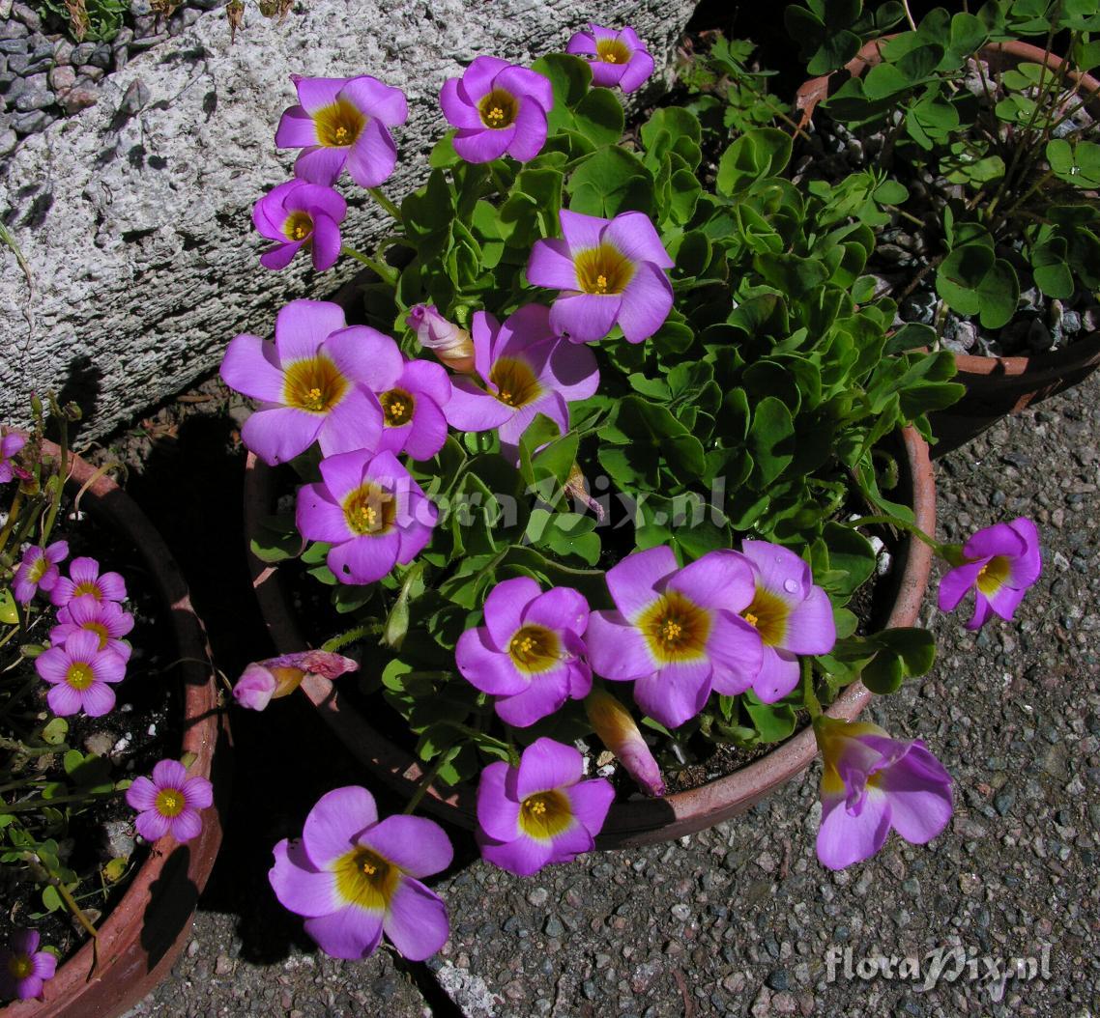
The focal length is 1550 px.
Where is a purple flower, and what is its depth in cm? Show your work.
Pixel: (311, 381)
Endpoints: (246, 421), (399, 353)
Size in the image = √((399 - 246)² + (421 - 353)²) = 167 px
Physical size ≈ 3.7 cm
Depth = focal length · physical size / size in the image = 1550 · 3.7 / 167 = 34.3 cm
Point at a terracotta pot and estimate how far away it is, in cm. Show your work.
Pixel: (623, 813)
Endpoints: (304, 692), (866, 692)
Size in the image = 866 - 304 = 562 px
Physical size ≈ 14.6 cm
Depth = focal length · physical size / size in the image = 1550 · 14.6 / 562 = 40.3 cm
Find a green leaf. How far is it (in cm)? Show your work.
Pixel: (771, 438)
Endpoints: (770, 483), (772, 396)
Size in the image = √((772 - 770)² + (483 - 396)²) = 87 px
Physical size ≈ 2.1 cm
Depth = focal length · physical size / size in the image = 1550 · 2.1 / 87 = 37.4 cm
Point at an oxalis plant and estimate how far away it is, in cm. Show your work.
Pixel: (584, 474)
Endpoints: (578, 32), (591, 843)
Size in the image = √((591 - 578)² + (843 - 32)²) = 811 px
Physical size ≈ 19.1 cm
Depth = focal length · physical size / size in the image = 1550 · 19.1 / 811 = 36.5 cm
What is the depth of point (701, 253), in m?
0.379
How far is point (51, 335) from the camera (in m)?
0.428
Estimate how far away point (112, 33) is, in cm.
44.3
